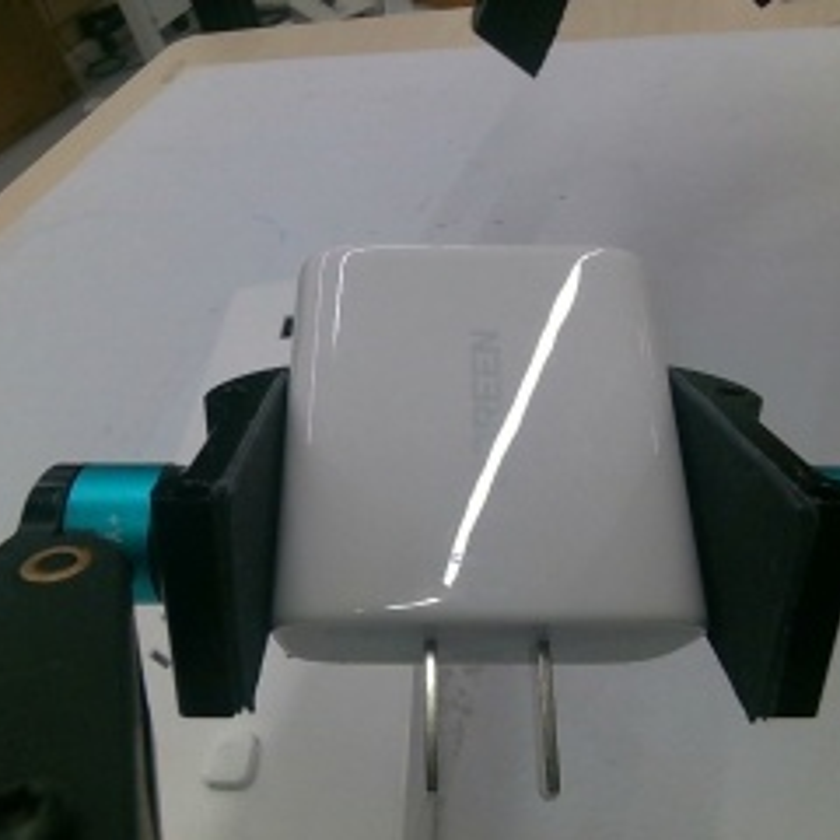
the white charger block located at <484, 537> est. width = 0.05 meters.
